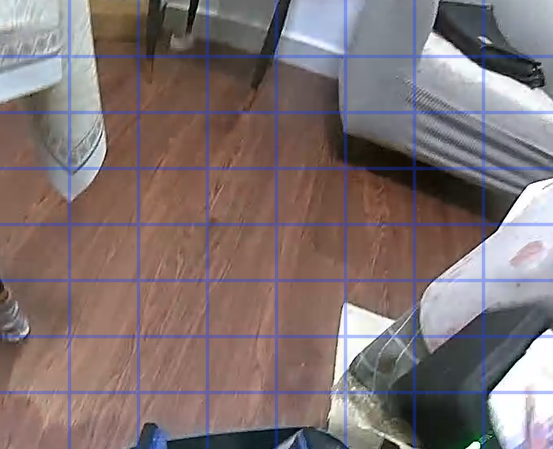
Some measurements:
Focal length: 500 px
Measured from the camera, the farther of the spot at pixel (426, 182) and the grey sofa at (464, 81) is the spot at pixel (426, 182).
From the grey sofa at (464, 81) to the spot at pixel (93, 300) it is 91 cm.
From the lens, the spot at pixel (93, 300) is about 76 cm away.
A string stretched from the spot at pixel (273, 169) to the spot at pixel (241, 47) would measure 78 cm.
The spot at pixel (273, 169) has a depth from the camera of 118 cm.
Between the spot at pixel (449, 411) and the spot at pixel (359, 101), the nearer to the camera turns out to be the spot at pixel (449, 411).
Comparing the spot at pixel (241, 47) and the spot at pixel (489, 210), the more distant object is the spot at pixel (241, 47).
